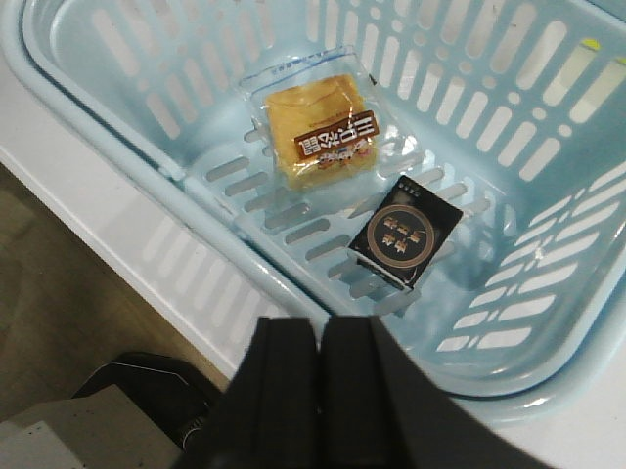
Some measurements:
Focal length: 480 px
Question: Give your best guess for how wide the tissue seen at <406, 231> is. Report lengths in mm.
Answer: Roughly 53 millimeters

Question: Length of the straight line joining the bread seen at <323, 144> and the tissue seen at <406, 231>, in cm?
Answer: Roughly 8.9 centimeters

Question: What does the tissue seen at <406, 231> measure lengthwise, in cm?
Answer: Roughly 7.4 centimeters

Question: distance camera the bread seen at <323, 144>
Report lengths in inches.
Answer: Roughly 14.0 inches

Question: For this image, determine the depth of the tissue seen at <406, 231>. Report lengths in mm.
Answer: Roughly 353 millimeters

